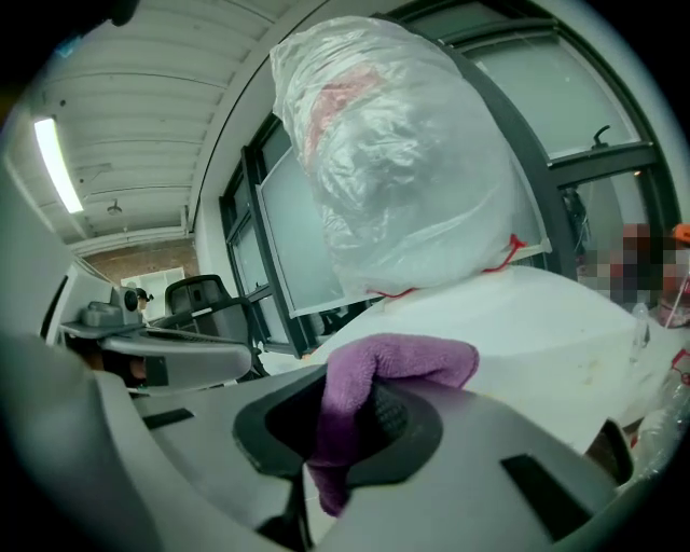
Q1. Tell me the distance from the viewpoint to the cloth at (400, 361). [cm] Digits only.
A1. 6.9

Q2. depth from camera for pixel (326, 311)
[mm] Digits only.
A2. 1215

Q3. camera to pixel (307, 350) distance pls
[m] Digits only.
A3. 1.285

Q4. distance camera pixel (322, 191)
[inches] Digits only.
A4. 6.6

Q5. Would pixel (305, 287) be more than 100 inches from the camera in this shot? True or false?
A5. false

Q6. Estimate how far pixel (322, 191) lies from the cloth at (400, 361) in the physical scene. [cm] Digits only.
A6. 17.7

